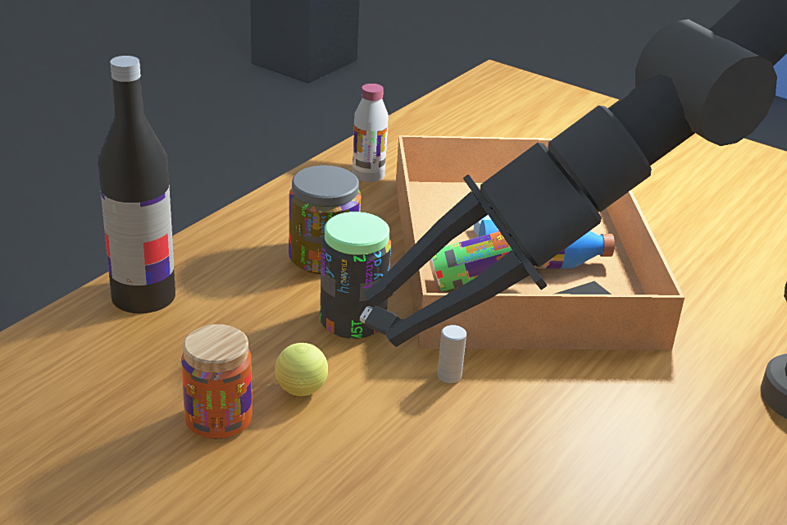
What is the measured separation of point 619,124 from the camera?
814mm

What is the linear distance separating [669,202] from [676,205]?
0.041 feet

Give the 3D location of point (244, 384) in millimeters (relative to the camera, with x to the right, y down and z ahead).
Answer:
(-149, 122, 1112)

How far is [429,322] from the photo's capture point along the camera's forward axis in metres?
0.845

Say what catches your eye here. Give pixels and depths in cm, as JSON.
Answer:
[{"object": "bottle", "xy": [135, 200], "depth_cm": 123.0}]

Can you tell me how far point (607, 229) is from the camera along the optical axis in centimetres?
153.2

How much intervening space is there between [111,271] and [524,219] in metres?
0.633

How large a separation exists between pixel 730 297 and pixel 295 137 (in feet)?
6.498

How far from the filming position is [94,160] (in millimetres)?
3030

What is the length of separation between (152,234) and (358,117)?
1.372 feet

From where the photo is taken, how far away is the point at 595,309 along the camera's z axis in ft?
4.165

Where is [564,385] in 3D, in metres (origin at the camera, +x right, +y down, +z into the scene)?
(0.191, 0.138, 1.241)

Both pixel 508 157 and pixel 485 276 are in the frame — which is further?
pixel 508 157

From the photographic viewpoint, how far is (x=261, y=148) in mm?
3142

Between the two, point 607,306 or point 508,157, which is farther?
point 508,157

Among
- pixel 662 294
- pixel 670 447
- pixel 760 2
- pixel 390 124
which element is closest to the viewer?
pixel 760 2

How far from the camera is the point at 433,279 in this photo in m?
1.402

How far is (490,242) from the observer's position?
1345mm
